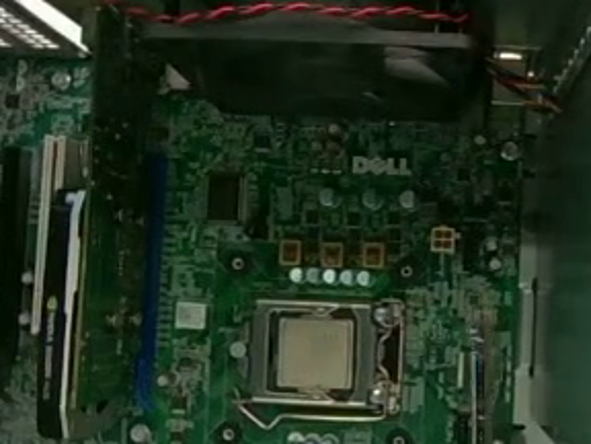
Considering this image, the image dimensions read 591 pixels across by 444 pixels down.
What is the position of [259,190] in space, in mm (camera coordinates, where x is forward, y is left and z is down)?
(371, 15, -14)

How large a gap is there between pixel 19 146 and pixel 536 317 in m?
0.239

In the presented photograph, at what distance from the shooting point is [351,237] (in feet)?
1.187

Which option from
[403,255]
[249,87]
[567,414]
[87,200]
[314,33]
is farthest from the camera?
[403,255]

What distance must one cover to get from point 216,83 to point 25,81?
151 mm

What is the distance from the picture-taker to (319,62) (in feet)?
0.844

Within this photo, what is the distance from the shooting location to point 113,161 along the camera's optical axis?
32.5cm

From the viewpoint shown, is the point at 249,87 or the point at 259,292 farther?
the point at 259,292

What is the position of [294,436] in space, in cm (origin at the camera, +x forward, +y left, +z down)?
(35.7, 0.0, 9.4)

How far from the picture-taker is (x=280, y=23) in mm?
228

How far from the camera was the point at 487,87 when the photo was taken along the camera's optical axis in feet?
1.058

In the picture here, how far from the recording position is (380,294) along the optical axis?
35.6 cm

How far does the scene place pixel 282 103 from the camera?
30.3cm

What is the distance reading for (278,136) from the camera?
37.1cm

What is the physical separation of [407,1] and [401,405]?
0.188 m

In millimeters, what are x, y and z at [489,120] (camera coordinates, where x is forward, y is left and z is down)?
(351, -85, -44)

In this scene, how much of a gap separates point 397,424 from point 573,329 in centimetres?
11.6

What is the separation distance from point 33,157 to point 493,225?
0.677ft

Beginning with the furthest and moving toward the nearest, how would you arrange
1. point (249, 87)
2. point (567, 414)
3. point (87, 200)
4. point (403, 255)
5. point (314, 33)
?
point (403, 255) > point (87, 200) > point (249, 87) > point (567, 414) > point (314, 33)

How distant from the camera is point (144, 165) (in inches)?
14.01

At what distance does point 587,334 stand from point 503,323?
118mm

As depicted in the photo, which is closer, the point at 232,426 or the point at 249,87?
the point at 249,87

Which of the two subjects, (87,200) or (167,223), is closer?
(87,200)
